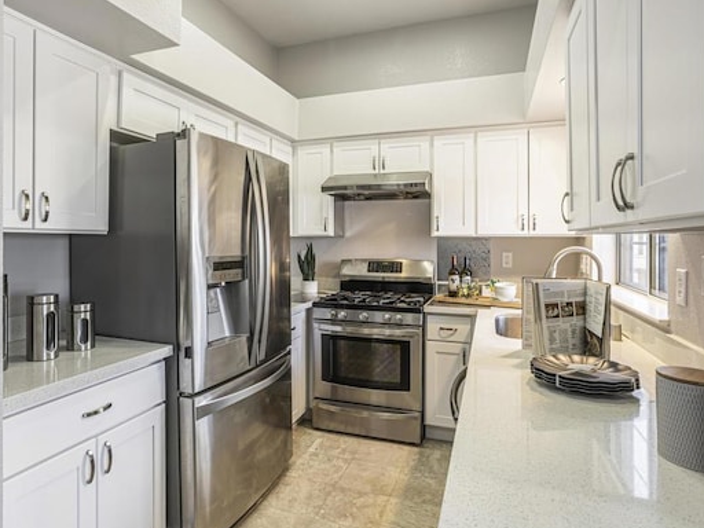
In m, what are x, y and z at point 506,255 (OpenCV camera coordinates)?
(1.18, -0.07, 3.41)

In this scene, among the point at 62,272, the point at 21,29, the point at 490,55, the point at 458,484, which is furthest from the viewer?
the point at 490,55

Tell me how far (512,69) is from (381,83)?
99 cm

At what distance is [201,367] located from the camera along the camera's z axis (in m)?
1.81

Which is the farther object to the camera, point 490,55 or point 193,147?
point 490,55

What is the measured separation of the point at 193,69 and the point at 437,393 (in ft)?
8.02

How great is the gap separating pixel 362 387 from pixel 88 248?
1900 millimetres

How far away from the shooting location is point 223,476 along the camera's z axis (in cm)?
194

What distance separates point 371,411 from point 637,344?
1678 mm

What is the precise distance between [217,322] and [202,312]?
4.8 inches

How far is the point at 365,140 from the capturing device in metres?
3.36

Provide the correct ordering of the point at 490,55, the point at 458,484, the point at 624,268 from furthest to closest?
the point at 490,55, the point at 624,268, the point at 458,484

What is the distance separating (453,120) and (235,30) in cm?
174

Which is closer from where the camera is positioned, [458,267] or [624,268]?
[624,268]

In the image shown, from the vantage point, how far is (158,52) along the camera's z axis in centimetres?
200

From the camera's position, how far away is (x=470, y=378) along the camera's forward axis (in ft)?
4.85

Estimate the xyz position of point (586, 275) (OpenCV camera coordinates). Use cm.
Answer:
(159, 8, 304)

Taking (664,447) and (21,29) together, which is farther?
(21,29)

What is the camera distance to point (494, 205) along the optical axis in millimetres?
3130

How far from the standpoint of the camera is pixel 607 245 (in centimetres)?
284

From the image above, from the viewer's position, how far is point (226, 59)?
2.50m

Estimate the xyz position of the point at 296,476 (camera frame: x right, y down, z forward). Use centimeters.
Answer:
(-32, 122, 253)

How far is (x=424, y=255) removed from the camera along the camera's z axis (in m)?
3.57
